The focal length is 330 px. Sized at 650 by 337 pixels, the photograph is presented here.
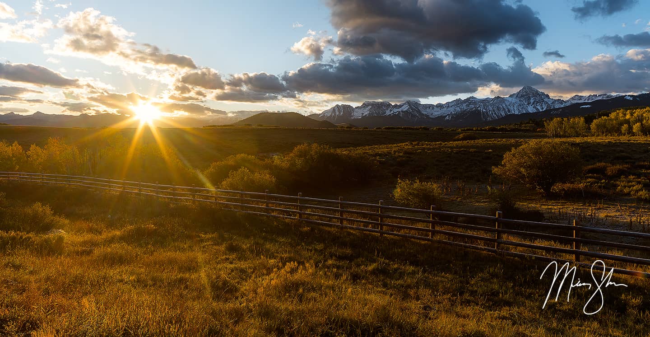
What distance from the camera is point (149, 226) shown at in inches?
493

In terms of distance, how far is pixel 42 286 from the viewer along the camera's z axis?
20.4ft

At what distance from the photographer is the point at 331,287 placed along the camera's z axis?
698 centimetres

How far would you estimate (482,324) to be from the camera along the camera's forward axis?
17.7ft

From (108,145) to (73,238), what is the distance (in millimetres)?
63683

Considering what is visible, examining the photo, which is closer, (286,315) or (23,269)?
(286,315)

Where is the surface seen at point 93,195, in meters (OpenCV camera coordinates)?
(-14.65, 1.73, 20.78)

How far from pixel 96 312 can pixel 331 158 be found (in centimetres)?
2679

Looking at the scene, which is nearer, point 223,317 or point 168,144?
point 223,317

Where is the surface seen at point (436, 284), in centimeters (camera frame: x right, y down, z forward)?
(252, 263, 741)

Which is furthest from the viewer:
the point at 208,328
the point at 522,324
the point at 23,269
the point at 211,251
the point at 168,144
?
the point at 168,144

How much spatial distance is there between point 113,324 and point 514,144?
5823 centimetres

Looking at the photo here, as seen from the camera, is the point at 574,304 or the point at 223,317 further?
the point at 574,304

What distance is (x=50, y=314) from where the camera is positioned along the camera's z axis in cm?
482

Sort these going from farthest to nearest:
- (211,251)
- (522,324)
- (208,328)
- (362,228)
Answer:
(362,228) → (211,251) → (522,324) → (208,328)

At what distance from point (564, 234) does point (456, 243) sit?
7.39 meters

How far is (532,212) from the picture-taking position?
57.8 feet

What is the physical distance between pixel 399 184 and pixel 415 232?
9.42 metres

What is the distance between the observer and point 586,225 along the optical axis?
15273 mm

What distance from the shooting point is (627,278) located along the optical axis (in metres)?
7.54

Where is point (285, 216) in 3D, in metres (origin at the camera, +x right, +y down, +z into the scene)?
(-1.65, 2.03, 13.88)

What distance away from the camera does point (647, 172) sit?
26.8 meters

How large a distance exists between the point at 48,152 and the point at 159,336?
59.1m
